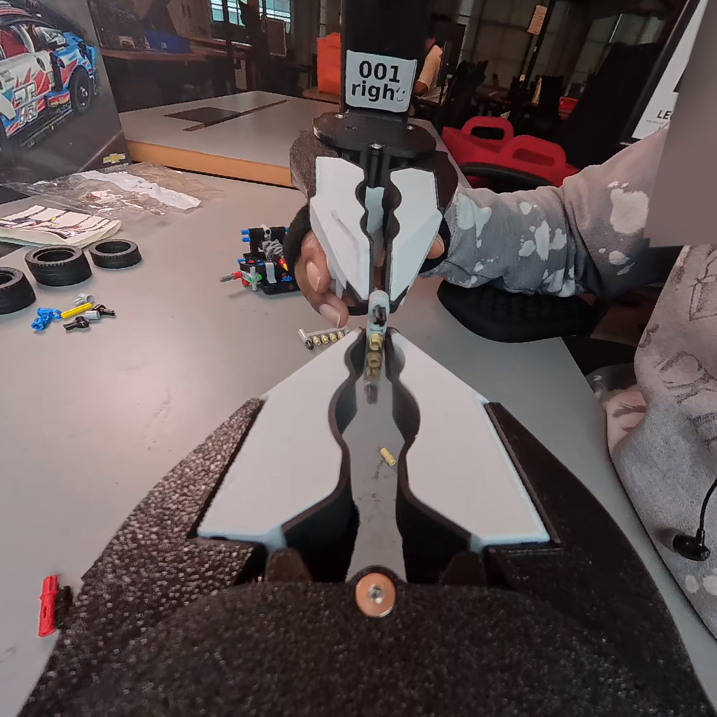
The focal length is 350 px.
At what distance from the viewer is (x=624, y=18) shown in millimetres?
4376

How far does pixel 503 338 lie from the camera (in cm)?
34.8

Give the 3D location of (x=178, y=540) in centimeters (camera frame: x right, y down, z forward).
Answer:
(-3.2, 3.3, 6.3)

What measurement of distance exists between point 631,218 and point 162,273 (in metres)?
0.461

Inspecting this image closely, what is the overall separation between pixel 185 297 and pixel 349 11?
265 mm

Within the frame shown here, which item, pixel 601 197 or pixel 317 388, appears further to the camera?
pixel 601 197

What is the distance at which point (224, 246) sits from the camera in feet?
1.474

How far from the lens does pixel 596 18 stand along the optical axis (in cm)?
447.2

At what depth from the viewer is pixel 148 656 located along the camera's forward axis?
0.150 feet

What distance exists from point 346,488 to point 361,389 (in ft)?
0.677

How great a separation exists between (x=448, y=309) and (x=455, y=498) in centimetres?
33.7

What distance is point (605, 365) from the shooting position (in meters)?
0.391

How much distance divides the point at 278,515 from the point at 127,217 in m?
0.526

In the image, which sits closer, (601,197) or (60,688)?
(60,688)

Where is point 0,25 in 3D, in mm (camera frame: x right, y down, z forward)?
(-394, -368, 425)

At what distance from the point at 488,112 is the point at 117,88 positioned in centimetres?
406.2

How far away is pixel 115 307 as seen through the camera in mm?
330

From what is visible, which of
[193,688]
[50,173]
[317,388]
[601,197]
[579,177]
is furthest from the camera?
[50,173]

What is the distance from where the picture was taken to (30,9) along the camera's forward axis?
447 mm

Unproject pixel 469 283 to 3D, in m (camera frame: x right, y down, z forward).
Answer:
(0.119, -0.078, 0.366)

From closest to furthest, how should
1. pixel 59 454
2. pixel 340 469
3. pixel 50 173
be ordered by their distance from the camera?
1. pixel 340 469
2. pixel 59 454
3. pixel 50 173

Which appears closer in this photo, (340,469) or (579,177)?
(340,469)

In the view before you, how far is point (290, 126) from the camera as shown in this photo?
37.51 inches
